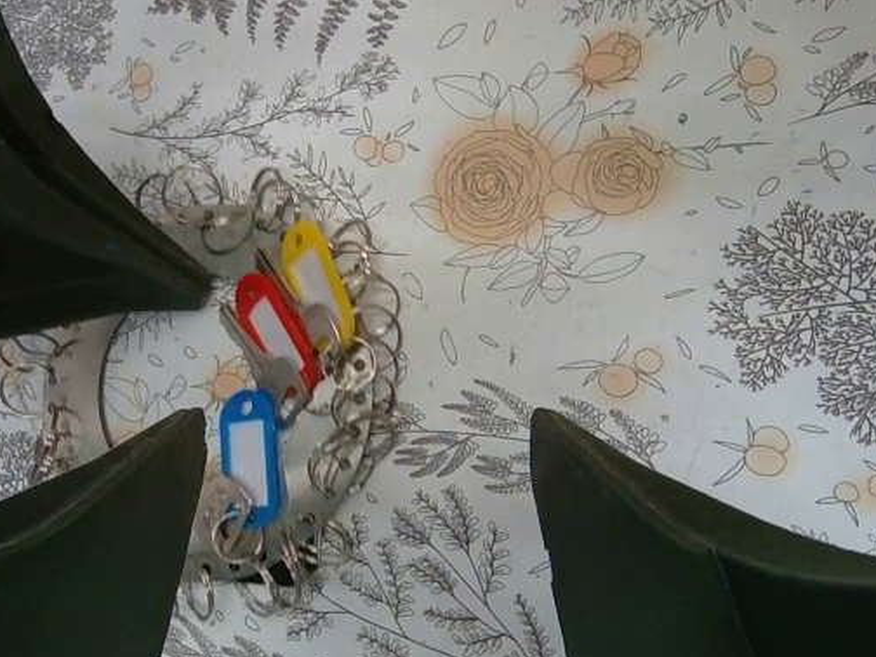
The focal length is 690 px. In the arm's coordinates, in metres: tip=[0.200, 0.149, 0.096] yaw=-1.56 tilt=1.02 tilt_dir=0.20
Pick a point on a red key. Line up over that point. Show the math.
Red key: at (268, 315)
Spot straight below the gripper: (443, 425)
Offset right in the picture ≈ -0.061 m
Offset up in the picture ≈ 0.039 m
Picture right, in the arm's axes = (cos(yaw), sin(yaw)) = (cos(-1.56), sin(-1.56)) = (0.011, -1.000)
Picture up, in the arm's axes = (-sin(yaw), cos(yaw)) = (1.000, 0.011)
Move = offset right × picture right + offset up × picture up = -0.061 × (0.011, -1.000) + 0.039 × (1.000, 0.011) = (0.038, 0.061) m
Target = tip + move = (0.200, 0.149) + (0.038, 0.061) = (0.238, 0.210) m
Length of the move = √(0.038² + 0.061²) = 0.072 m
Lined up to begin with (within 0.02 m)? 0.072 ≥ 0.02, so no
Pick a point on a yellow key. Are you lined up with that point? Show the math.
Yellow key: at (313, 278)
Spot straight below the gripper: (443, 425)
Offset right in the picture ≈ -0.041 m
Offset up in the picture ≈ 0.050 m
Picture right, in the arm's axes = (cos(yaw), sin(yaw)) = (cos(-1.56), sin(-1.56)) = (0.011, -1.000)
Picture up, in the arm's axes = (-sin(yaw), cos(yaw)) = (1.000, 0.011)
Move = offset right × picture right + offset up × picture up = -0.041 × (0.011, -1.000) + 0.050 × (1.000, 0.011) = (0.050, 0.042) m
Target = tip + move = (0.200, 0.149) + (0.050, 0.042) = (0.250, 0.191) m
Length of the move = √(0.050² + 0.042²) = 0.065 m
Lined up (within 0.02 m)? 0.065 ≥ 0.02, so no
